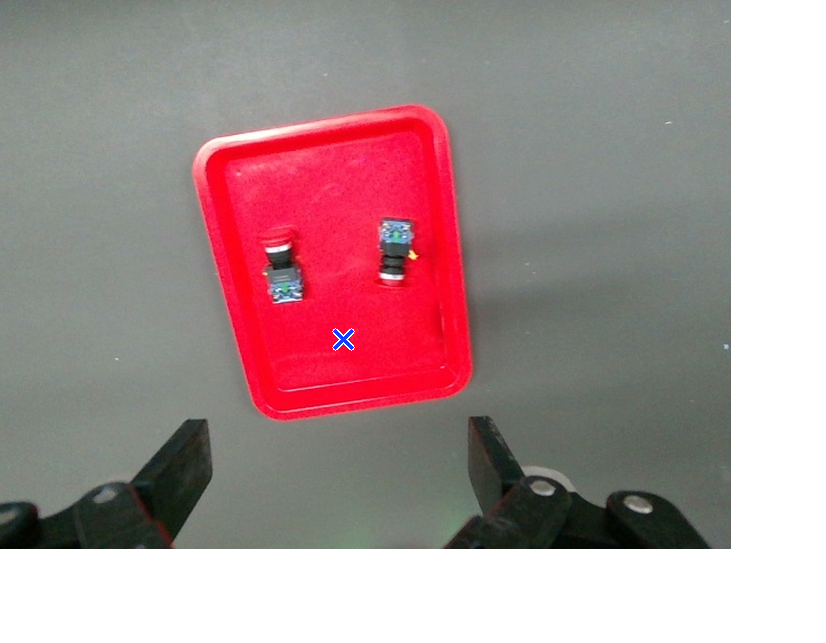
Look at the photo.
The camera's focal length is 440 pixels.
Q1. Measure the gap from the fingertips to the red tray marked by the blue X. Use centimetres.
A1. The fingertips are 37.1cm from the red tray marked by the blue X.

